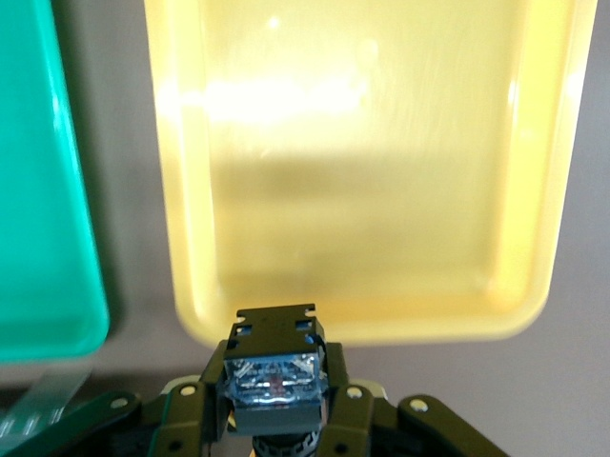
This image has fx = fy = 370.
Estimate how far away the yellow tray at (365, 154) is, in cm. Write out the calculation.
True span ~ 26.5 cm
Edges: (163, 172), (567, 172)
Apparent span = 567 - 163 = 404 px
Depth = focal length * true span / apparent span = 370 * 26.5 / 404 = 24.3 cm
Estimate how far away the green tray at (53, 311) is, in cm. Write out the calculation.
True span ~ 21.8 cm
Edges: (54, 29), (54, 357)
Apparent span = 357 - 29 = 328 px
Depth = focal length * true span / apparent span = 370 * 21.8 / 328 = 24.6 cm
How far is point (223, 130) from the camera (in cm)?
25.0
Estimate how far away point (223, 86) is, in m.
0.243
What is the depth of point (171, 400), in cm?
11.3
